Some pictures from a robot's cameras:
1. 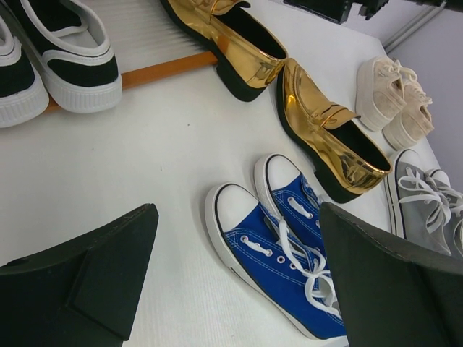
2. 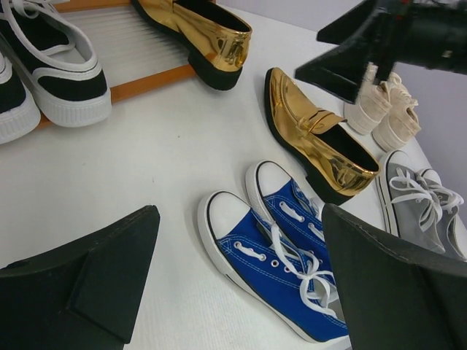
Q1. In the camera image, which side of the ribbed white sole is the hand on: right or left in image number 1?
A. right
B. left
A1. A

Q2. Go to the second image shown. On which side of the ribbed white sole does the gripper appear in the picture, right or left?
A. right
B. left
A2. A

